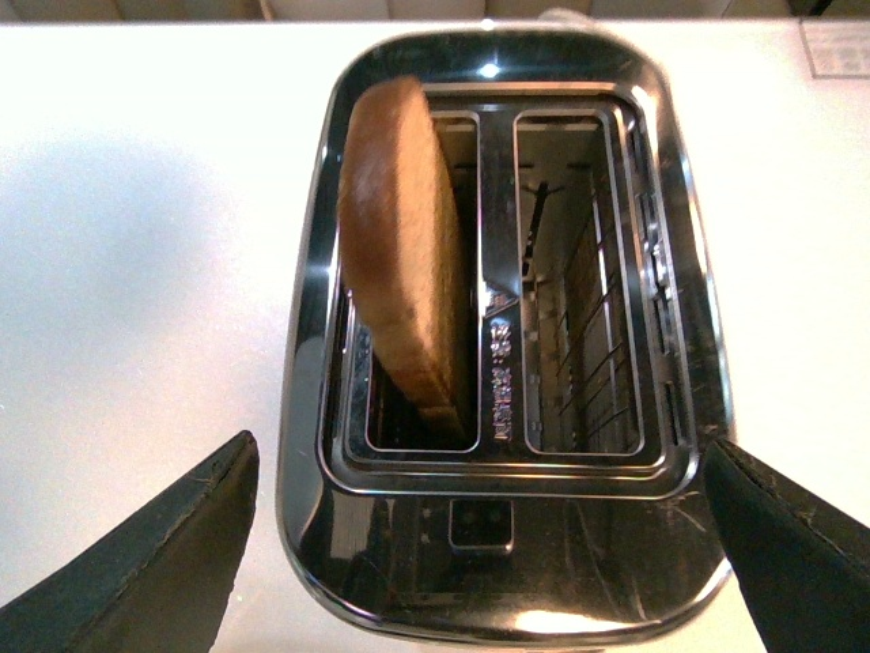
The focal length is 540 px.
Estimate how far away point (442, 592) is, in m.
0.159
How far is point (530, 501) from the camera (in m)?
0.167
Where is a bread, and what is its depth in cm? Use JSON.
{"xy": [400, 248], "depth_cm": 16.3}
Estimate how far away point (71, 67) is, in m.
0.523
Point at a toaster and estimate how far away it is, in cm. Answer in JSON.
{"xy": [553, 529], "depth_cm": 16.4}
